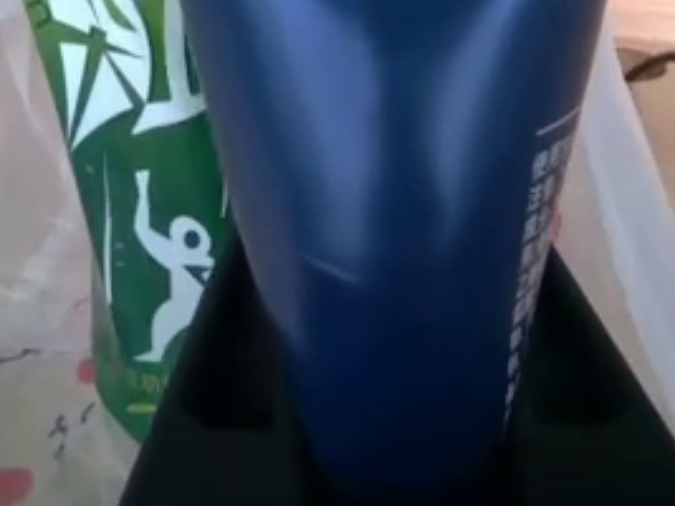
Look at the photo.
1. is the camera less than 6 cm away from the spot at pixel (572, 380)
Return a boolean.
false
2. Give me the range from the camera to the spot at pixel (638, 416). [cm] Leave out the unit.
8.0
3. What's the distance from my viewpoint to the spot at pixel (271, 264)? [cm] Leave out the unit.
6.9
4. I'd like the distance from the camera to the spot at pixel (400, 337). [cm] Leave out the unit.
6.9
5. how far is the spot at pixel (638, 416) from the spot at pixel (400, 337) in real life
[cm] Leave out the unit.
2.7
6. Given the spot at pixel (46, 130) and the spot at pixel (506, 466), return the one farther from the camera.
spot at pixel (46, 130)
